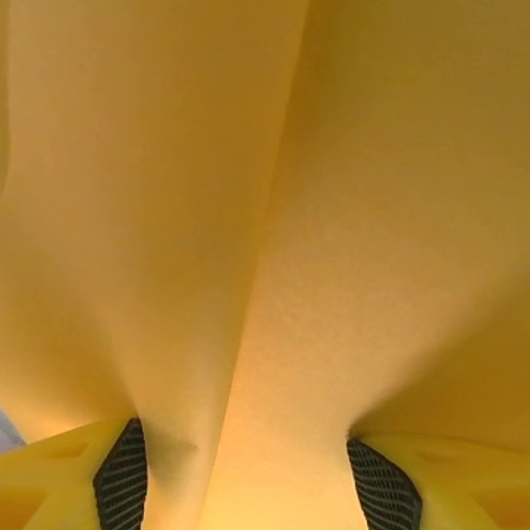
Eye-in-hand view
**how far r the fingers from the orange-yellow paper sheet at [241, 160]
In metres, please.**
About 0.06 metres.

